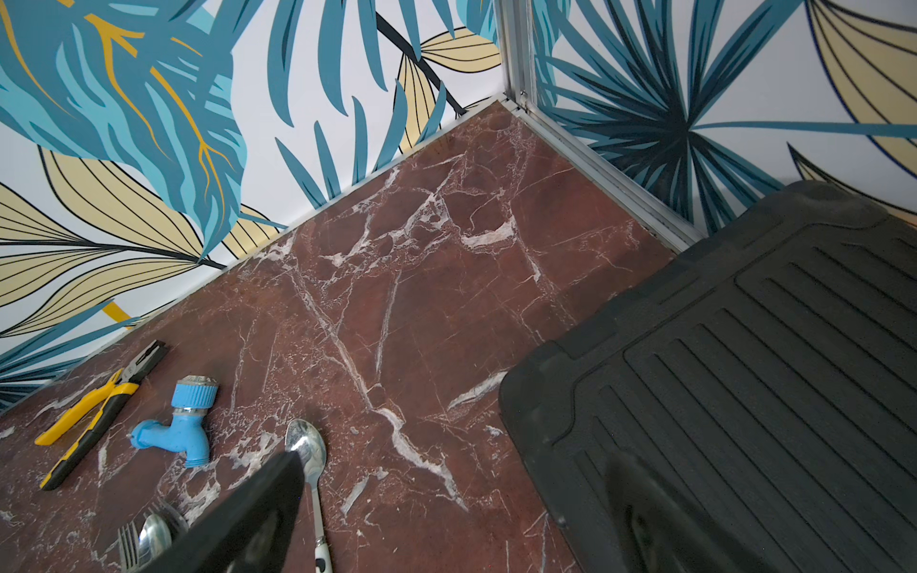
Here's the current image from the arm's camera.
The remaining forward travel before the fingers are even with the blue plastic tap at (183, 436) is 16.5 centimetres.
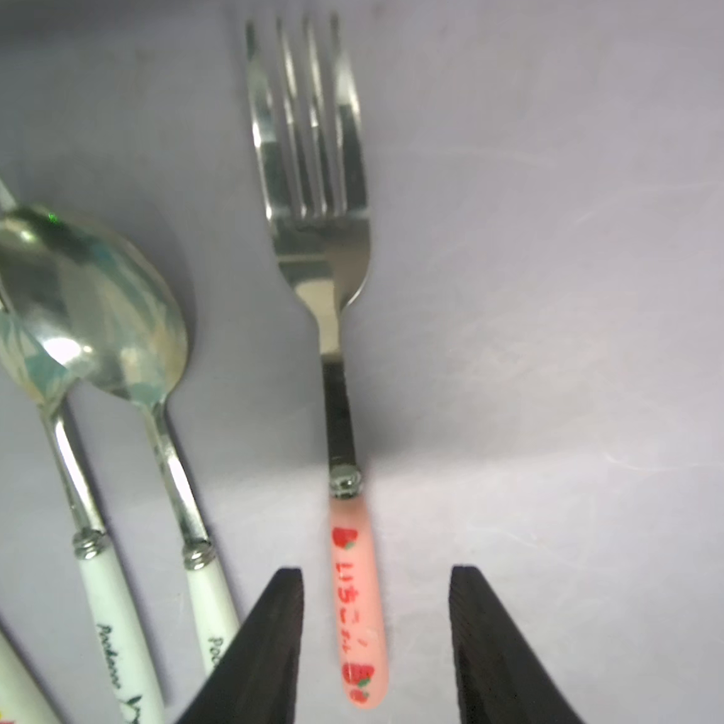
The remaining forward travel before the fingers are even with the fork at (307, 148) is 4.0 centimetres.
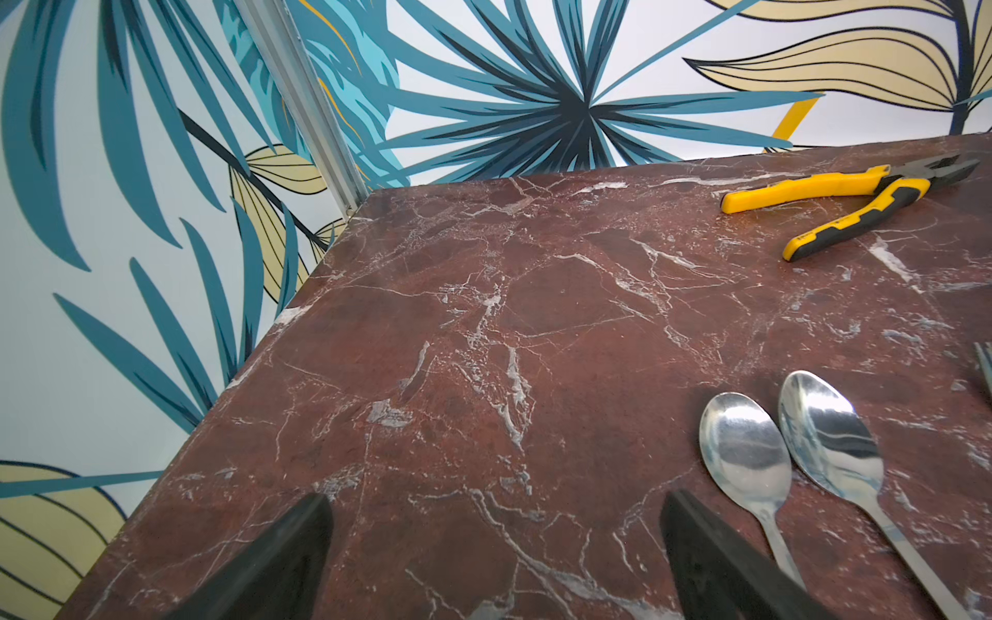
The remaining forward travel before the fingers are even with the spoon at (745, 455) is 5.2 centimetres.
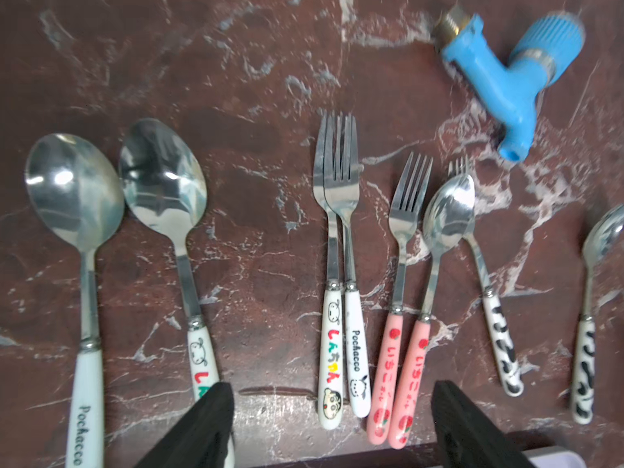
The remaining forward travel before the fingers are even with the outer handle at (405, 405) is 5.6 centimetres.
